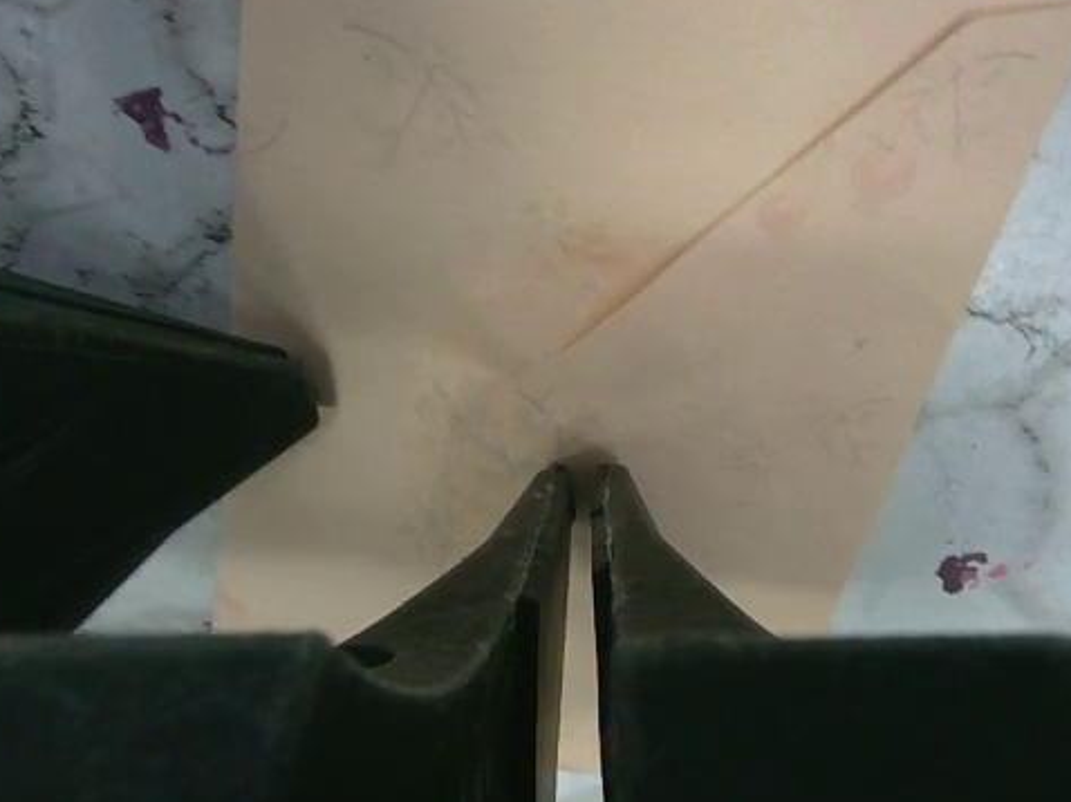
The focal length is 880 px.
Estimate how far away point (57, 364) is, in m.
0.105
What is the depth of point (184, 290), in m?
0.142
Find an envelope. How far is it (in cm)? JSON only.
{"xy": [628, 173], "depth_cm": 12.8}
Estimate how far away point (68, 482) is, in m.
0.111
